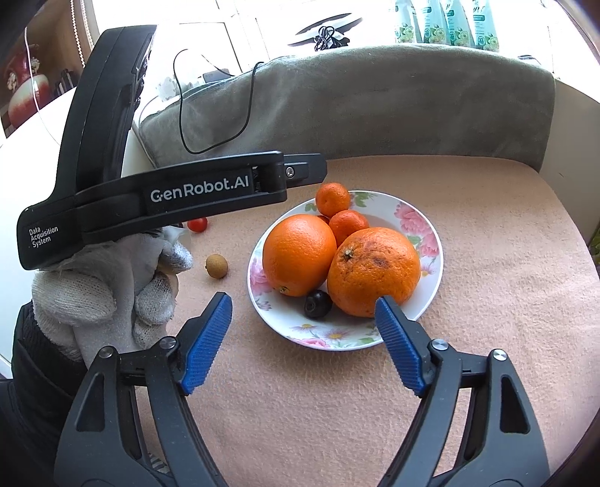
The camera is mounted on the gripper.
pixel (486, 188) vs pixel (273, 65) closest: Pixel (486, 188)
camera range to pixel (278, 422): 5 in
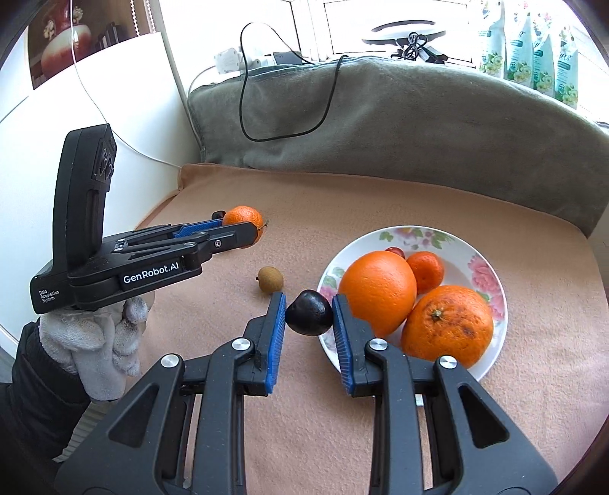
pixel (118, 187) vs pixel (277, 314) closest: Pixel (277, 314)
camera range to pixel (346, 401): 6 in
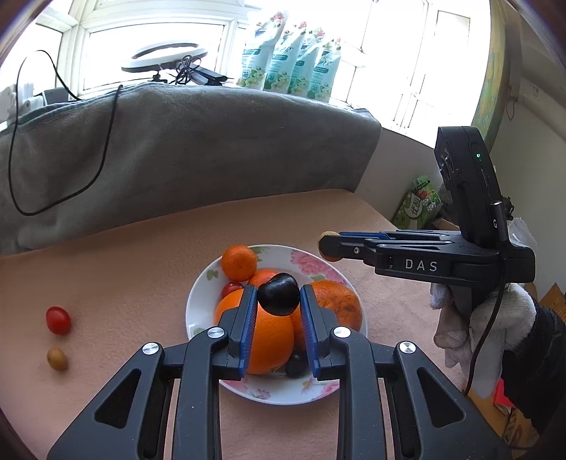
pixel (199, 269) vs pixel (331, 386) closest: Pixel (331, 386)
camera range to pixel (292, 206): 15 in
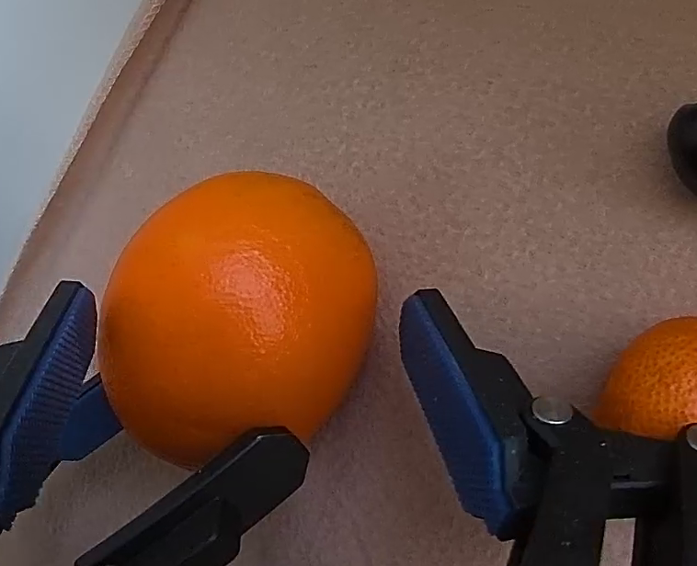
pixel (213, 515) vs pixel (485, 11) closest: Pixel (213, 515)
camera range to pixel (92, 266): 8 in
